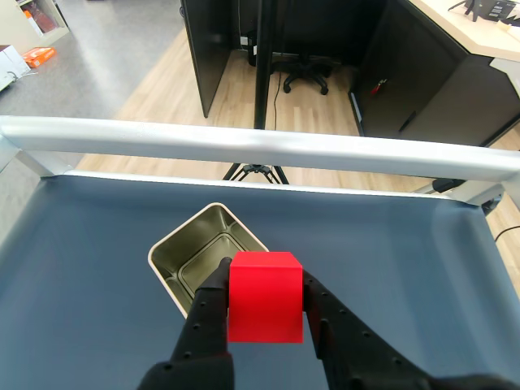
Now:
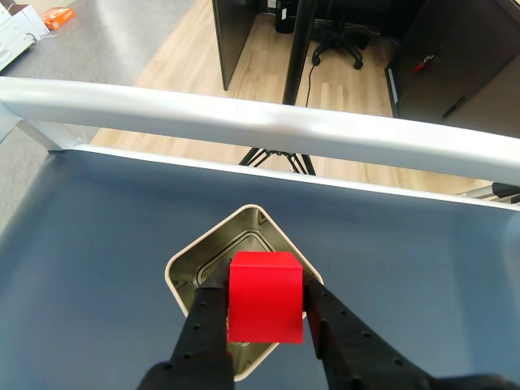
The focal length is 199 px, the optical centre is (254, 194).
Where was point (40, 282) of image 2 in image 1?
[34, 294]
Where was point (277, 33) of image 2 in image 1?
[250, 67]
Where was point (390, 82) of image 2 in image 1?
[353, 103]
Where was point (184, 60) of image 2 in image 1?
[165, 92]
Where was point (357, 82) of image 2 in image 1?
[325, 105]
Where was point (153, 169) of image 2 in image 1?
[139, 187]
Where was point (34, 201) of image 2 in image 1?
[28, 222]
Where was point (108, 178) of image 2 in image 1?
[98, 197]
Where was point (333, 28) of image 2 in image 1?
[299, 60]
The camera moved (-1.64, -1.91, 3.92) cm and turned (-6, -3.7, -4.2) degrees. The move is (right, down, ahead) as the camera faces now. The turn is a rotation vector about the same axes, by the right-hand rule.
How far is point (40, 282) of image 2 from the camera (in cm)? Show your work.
Match in image 1: (34, 294)
Lens distortion: small
Corrected for the turn = (34, 294) rotated by (6, 3.7, 4.2) degrees = (63, 250)
Parallax in y = 250 - 282 = -32 px
Pixels from centre = 250 - 194 = 56 px
Depth = (focal length * move down - pixels from centre * move ahead) / parallax = (199 * (-1.91) - 56 * 3.92) / (-32) = (-380.09 - 219.52) / (-32) = -599.61 / (-32) = 18.7 cm
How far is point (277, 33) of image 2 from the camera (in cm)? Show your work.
Match in image 1: (250, 67)
Lens distortion: small
Corrected for the turn = (250, 67) rotated by (6, 3.7, 4.2) degrees = (274, 36)
Parallax in x = 274 - 277 = -3 px, too small to triangulate
Estimated depth ≈ 136.6 cm
